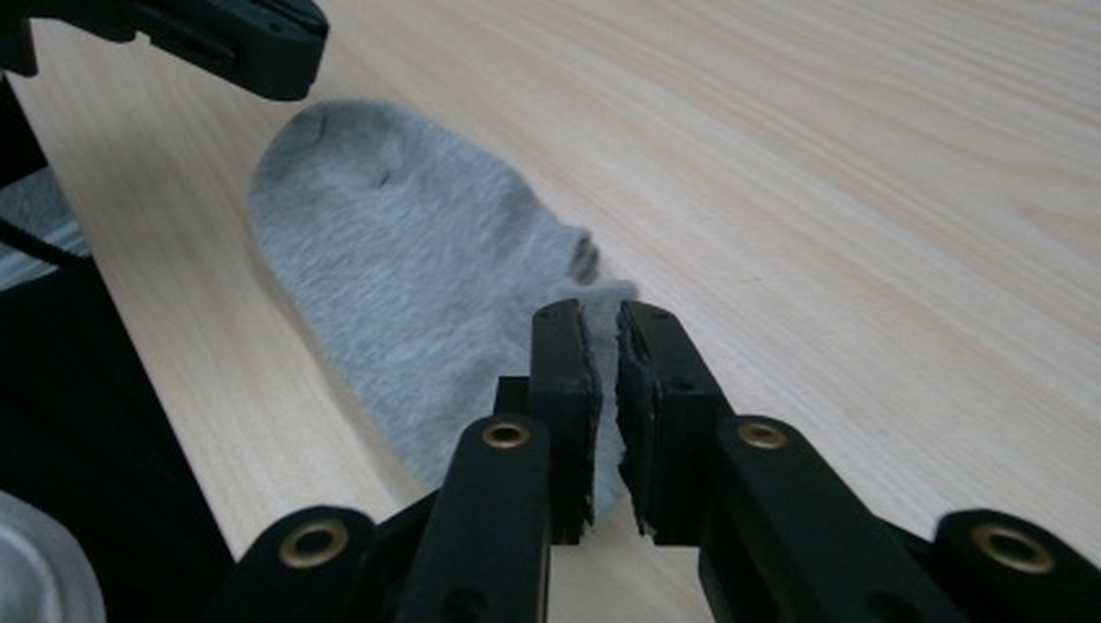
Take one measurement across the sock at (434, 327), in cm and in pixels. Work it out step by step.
Actual size ≈ 8.0 cm
Opposite edges: (356, 394), (557, 222)
Size in the image = √((557 - 356)² + (394 - 222)²) = 265 px
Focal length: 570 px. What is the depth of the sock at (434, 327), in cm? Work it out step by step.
Distance from the camera = focal length × actual size / size in the image = 570 × 8.0 / 265 = 17.2 cm
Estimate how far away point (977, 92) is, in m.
0.21
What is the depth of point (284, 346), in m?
0.18
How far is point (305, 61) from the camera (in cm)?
15.9
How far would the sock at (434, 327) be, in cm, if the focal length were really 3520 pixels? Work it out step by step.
Distance from the camera = focal length × actual size / size in the image = 3520 × 8.0 / 265 = 106.3 cm
